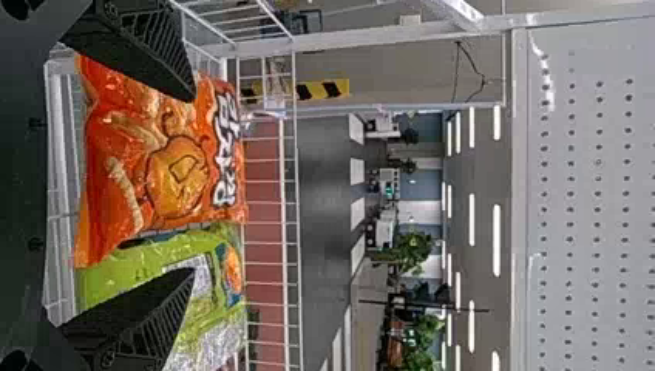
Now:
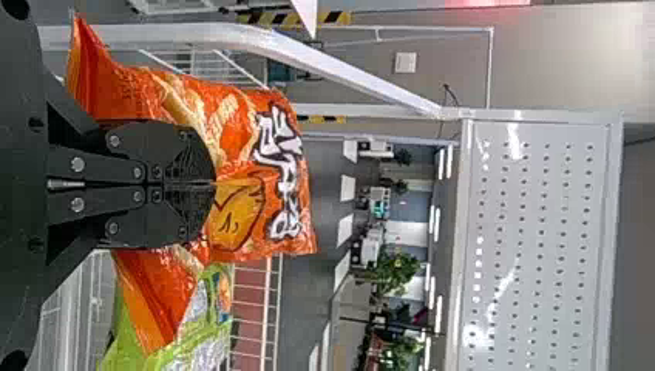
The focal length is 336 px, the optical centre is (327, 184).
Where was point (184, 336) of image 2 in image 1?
[184, 322]
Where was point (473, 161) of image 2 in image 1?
[531, 81]
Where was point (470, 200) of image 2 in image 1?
[530, 130]
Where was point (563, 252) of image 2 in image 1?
out of view
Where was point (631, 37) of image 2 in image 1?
out of view
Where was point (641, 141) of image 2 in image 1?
out of view
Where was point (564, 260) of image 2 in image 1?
out of view
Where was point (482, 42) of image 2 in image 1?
out of view
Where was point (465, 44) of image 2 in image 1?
out of view
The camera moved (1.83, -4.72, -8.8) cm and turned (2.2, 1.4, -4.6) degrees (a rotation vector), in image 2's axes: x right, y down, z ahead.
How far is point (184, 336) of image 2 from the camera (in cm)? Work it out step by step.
Same point in image 1: (184, 322)
Lens distortion: small
Without the rotation = (184, 322) rotated by (-2.2, -1.4, 4.6) degrees = (160, 326)
Disparity in x = 160 - 184 = -24 px
Pixels from centre = 160 - 327 = -167 px
Depth = (focal length * move right - pixels from centre * move ahead) / disparity = (336 * 1.83 - (-167) * (-8.8)) / (-24) = (614.88 - 1469.6) / (-24) = -854.72 / (-24) = 35.6 cm
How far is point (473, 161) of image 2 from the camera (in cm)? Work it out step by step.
Same point in image 1: (531, 81)
Lens distortion: small
Without the rotation = (531, 81) rotated by (-2.2, -1.4, 4.6) degrees = (525, 112)
Disparity in x = 525 - 473 = 52 px
Pixels from centre = 525 - 327 = 198 px
Depth = (focal length * move right - pixels from centre * move ahead) / disparity = (336 * 1.83 - 198 * (-8.8)) / 52 = (614.88 - (-1742.4)) / 52 = 2357.28 / 52 = 45.3 cm
